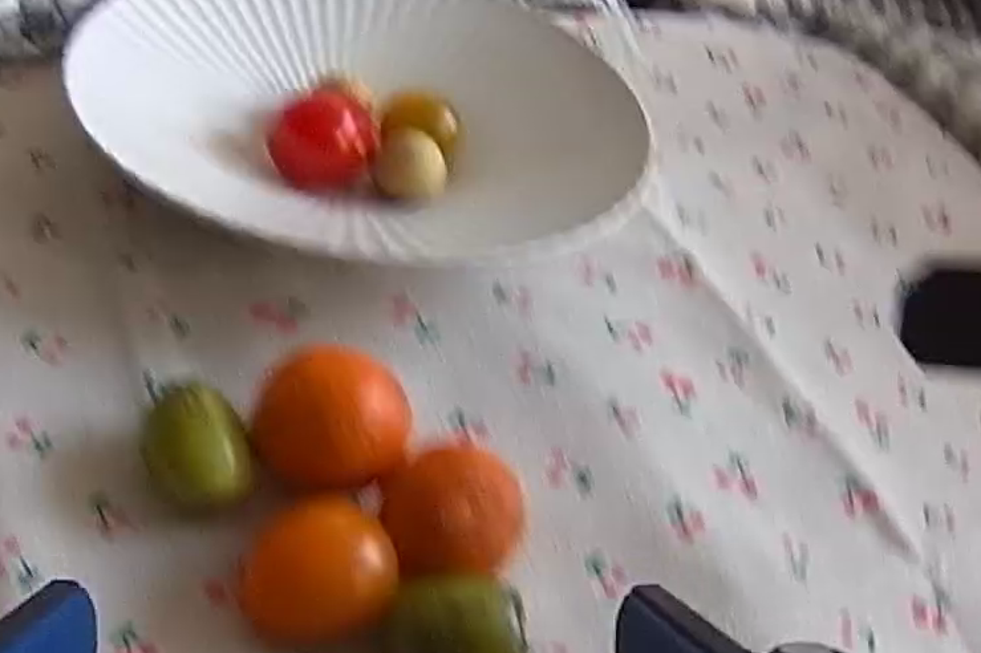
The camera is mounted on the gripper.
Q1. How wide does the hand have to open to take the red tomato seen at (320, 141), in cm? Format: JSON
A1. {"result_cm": 3}

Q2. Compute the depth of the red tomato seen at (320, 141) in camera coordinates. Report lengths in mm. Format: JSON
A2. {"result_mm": 337}

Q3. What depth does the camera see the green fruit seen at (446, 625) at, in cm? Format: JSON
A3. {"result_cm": 22}

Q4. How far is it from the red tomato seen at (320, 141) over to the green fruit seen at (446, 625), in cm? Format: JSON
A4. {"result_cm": 18}

